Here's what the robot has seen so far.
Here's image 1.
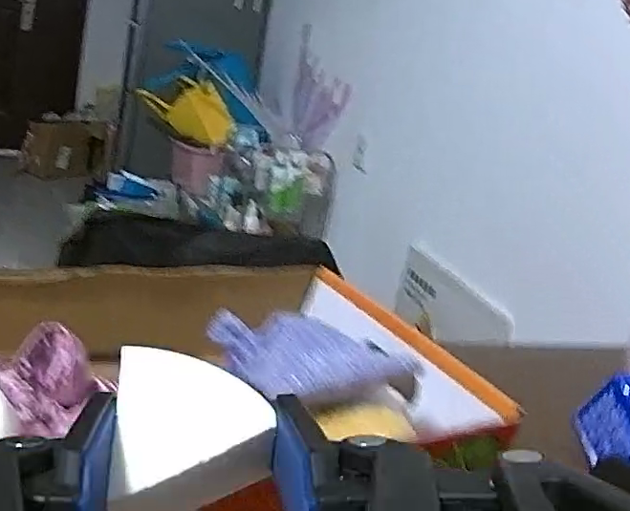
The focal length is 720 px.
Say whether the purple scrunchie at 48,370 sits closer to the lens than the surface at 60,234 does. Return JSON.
{"result": true}

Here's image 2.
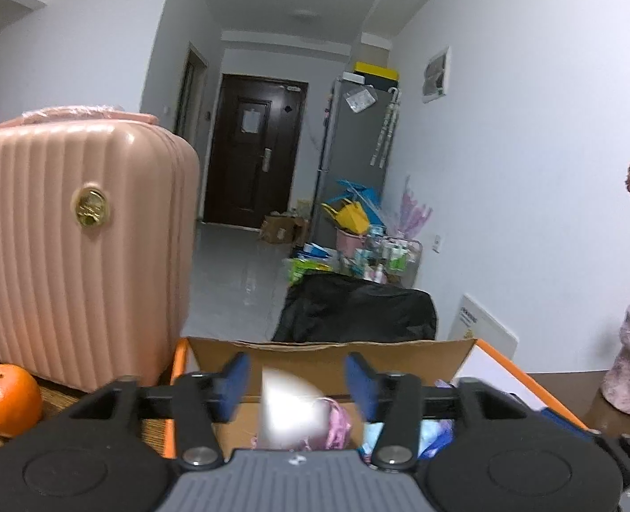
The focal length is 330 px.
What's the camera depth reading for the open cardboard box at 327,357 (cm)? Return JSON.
{"result_cm": 29.9}

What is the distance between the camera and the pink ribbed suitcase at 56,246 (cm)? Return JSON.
{"result_cm": 18.6}

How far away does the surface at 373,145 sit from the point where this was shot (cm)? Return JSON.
{"result_cm": 268.8}

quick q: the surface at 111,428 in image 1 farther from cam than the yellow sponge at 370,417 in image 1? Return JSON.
{"result": false}

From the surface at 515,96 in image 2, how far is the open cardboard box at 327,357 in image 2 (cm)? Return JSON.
{"result_cm": 133.0}

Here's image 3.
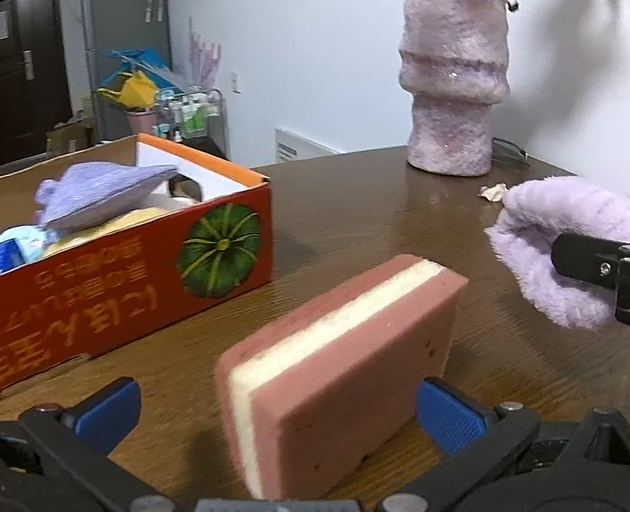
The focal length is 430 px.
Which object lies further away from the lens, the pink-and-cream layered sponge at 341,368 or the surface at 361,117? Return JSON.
{"result": "surface at 361,117"}

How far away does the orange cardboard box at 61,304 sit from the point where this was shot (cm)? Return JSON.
{"result_cm": 19.1}

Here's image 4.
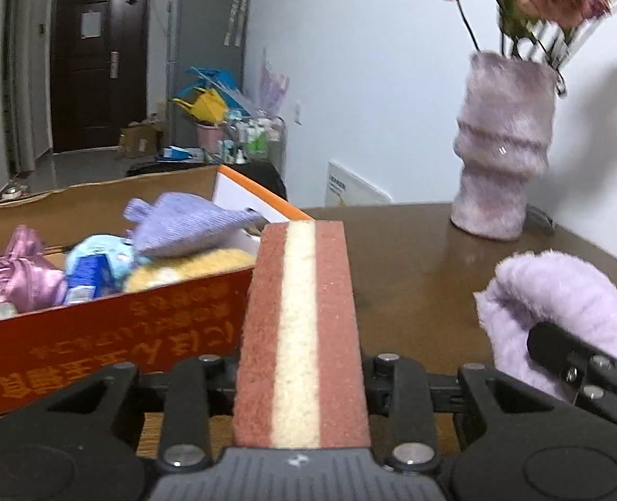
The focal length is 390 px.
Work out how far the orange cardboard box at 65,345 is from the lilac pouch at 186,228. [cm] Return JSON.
{"result_cm": 11.1}

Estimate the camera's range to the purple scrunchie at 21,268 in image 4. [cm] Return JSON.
{"result_cm": 21.5}

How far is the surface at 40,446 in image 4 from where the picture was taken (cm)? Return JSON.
{"result_cm": 5.2}

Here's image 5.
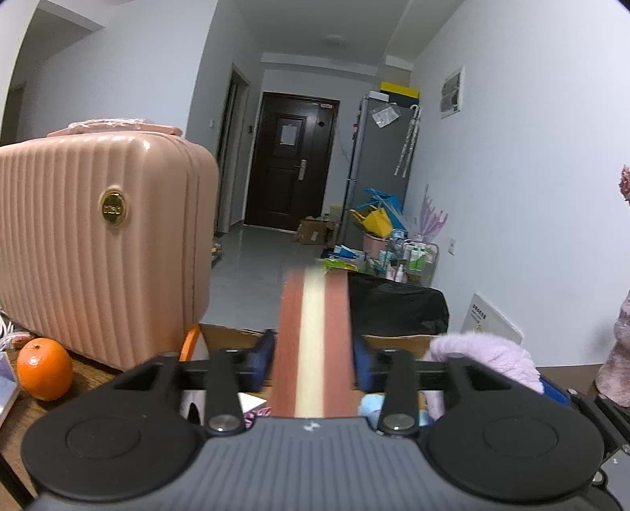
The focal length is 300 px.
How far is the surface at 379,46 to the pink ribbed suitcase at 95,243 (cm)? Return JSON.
{"result_cm": 382.5}

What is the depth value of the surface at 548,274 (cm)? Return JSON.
{"result_cm": 78.4}

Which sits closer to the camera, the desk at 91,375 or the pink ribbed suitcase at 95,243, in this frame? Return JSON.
{"result": "pink ribbed suitcase"}

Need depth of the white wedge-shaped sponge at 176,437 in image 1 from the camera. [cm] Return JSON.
{"result_cm": 13.6}

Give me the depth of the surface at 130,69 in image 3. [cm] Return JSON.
{"result_cm": 221.7}

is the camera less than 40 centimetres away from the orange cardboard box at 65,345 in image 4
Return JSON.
{"result": true}

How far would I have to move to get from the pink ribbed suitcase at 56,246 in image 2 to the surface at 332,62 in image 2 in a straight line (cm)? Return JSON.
{"result_cm": 461.1}

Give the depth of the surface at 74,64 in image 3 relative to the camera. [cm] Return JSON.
{"result_cm": 356.5}

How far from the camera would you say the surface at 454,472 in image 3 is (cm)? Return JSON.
{"result_cm": 6.9}

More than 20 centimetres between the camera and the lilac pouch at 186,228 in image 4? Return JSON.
{"result": true}

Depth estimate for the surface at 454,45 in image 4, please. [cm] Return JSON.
{"result_cm": 79.3}

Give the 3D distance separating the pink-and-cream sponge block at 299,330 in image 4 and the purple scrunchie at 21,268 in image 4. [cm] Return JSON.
{"result_cm": 22.2}

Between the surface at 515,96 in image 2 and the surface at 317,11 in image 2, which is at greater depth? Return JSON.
{"result": "surface at 317,11 in image 2"}

